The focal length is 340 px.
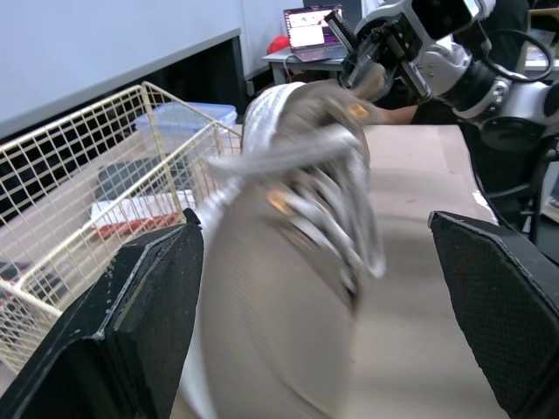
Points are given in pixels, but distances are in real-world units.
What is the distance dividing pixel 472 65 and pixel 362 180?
0.883 ft

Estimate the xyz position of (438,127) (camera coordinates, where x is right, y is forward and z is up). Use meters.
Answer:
(0.339, 0.739, 0.168)

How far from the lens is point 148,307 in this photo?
0.203ft

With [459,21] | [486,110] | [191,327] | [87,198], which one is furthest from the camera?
[87,198]

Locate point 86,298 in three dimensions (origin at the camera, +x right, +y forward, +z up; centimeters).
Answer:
(-3.5, 6.1, -1.7)

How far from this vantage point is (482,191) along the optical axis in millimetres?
522

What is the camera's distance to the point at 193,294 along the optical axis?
9.2cm

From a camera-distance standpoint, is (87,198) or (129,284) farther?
(87,198)

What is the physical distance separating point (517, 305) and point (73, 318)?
79mm

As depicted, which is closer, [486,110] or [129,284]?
[129,284]

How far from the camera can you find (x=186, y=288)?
0.280ft

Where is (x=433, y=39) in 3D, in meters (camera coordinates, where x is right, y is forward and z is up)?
(0.124, 0.278, 0.134)

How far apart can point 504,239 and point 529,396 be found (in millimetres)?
30

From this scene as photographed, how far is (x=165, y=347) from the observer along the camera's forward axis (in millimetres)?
69

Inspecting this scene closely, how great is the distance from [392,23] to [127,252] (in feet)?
0.94

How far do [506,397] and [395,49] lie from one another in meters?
0.28

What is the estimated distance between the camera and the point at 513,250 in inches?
2.71

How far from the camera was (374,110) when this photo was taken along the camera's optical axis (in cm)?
20.7

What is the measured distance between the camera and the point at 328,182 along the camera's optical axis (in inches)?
6.39

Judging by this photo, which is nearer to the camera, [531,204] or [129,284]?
[129,284]

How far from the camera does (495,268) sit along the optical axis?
0.231 feet

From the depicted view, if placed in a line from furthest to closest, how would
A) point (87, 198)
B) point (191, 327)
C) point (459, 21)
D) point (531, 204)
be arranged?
point (531, 204) > point (87, 198) > point (459, 21) > point (191, 327)
